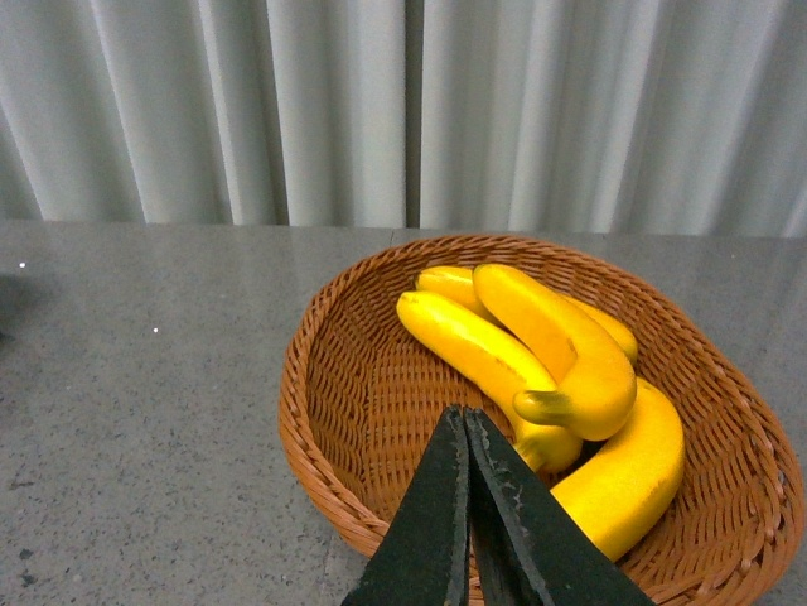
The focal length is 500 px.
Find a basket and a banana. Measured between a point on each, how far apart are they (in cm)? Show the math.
Basket: pixel (366, 392), depth ≈ 35.6 cm
Banana: pixel (488, 356), depth ≈ 33.9 cm
Difference in the image plane ≈ 8.8 cm
Depth difference = 35.6 − 33.9 = 1.7 cm
Total distance = √(difference in the image plane² + depth difference²) = √(8.8² + 1.7²) = 9.0 cm
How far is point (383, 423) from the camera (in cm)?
32.9
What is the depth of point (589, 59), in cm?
57.2
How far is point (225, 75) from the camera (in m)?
0.558
